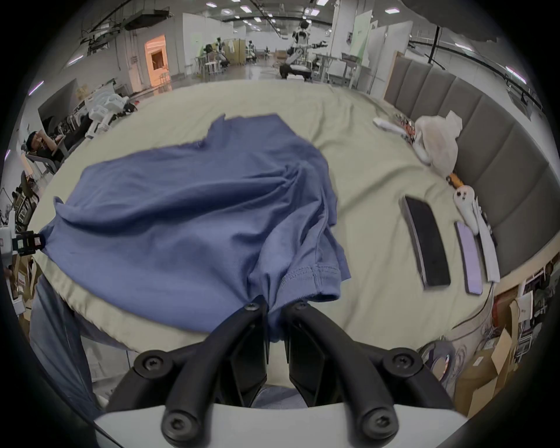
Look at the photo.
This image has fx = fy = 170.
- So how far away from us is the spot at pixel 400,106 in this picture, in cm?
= 58.1
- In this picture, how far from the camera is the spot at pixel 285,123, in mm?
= 322
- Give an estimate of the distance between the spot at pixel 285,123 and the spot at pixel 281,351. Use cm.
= 39.3
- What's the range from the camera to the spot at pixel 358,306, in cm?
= 15.1
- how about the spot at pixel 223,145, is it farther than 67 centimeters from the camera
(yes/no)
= no
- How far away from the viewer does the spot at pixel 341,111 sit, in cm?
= 42.9
